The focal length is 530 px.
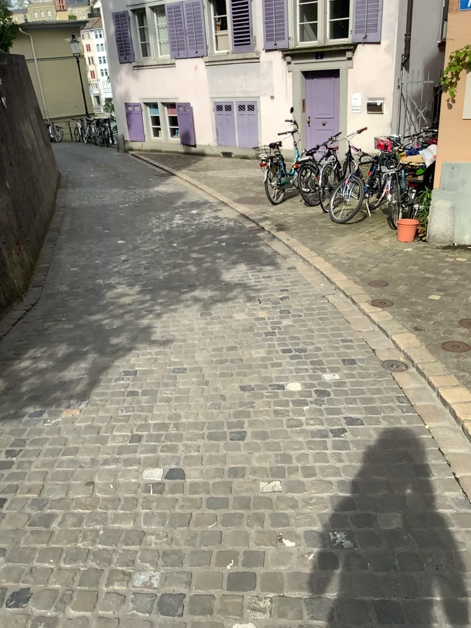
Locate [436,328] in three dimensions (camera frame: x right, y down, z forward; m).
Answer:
(1.47, 0.16, 3.81)

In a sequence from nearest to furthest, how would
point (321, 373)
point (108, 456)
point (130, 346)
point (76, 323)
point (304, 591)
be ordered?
point (304, 591) → point (108, 456) → point (321, 373) → point (130, 346) → point (76, 323)

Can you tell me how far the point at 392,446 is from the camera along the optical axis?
2619 millimetres

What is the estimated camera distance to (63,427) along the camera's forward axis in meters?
2.87

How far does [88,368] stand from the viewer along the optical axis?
140 inches

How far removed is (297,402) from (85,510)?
1328mm

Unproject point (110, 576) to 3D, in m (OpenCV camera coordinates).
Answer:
(-0.45, 0.97, 1.89)

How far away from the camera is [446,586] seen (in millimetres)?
1826

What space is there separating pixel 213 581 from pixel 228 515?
1.12 ft

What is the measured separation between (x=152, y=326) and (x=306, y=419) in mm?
1772

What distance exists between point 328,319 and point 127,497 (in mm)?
2384

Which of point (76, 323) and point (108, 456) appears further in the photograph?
point (76, 323)

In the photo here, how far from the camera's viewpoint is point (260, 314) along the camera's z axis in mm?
4375

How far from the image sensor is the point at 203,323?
4.23 metres

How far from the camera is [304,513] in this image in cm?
219

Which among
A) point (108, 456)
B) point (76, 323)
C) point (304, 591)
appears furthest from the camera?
point (76, 323)

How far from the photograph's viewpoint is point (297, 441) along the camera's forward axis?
2688 millimetres

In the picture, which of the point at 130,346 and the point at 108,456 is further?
the point at 130,346

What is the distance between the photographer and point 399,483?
2348 millimetres

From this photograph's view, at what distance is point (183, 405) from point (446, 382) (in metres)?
1.57

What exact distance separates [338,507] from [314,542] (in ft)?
0.76

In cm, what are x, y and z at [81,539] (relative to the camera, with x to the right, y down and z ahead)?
(-60, 91, 206)
